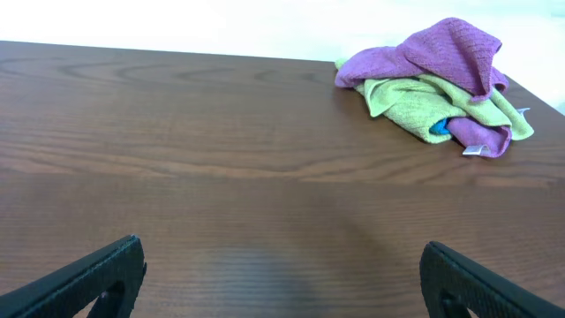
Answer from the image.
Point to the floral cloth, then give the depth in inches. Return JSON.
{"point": null, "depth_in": null}
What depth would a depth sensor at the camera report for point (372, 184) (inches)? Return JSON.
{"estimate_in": 13.3}
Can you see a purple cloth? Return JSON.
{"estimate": true}
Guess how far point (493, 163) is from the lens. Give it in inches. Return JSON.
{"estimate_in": 15.2}
